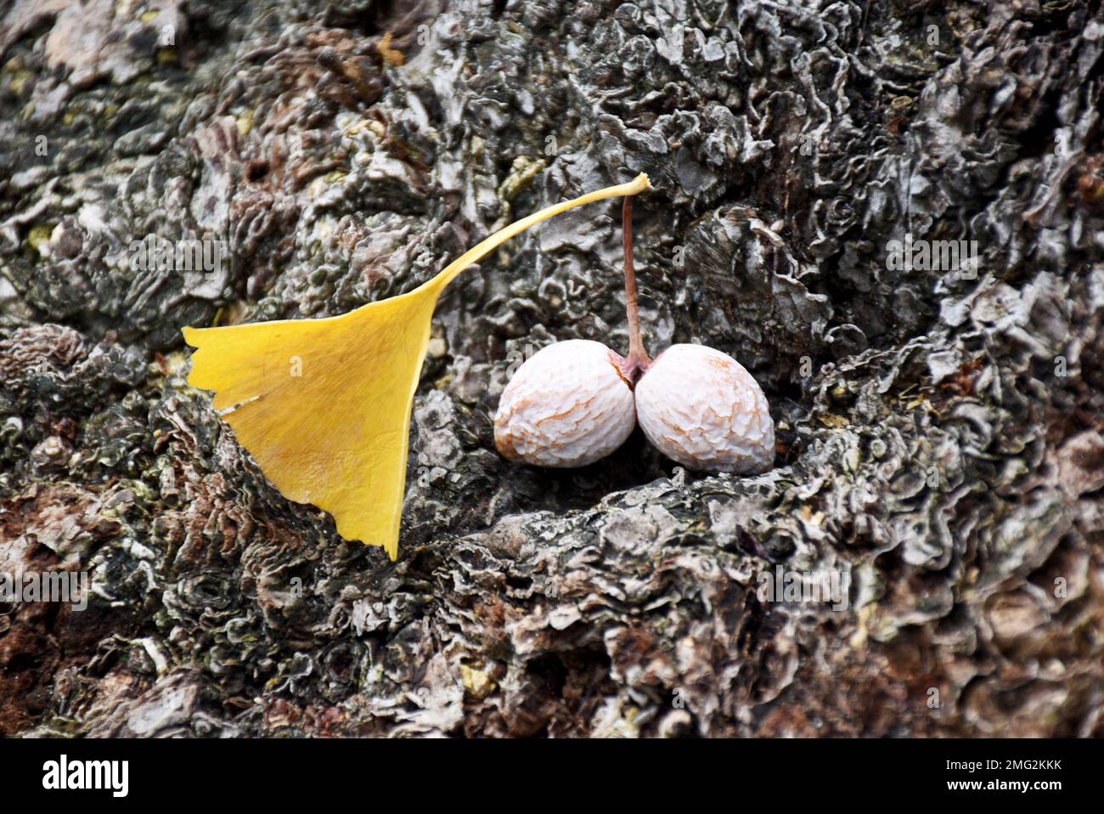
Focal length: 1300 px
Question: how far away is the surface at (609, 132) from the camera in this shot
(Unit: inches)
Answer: 9.4 in.

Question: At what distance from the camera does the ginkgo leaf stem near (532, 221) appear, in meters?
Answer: 0.216 m.

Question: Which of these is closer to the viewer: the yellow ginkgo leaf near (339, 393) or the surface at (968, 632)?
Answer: The surface at (968, 632).

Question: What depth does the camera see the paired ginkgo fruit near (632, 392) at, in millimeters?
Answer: 217 mm.

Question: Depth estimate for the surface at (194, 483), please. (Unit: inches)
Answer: 9.0 in.

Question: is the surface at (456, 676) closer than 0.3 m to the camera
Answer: Yes.

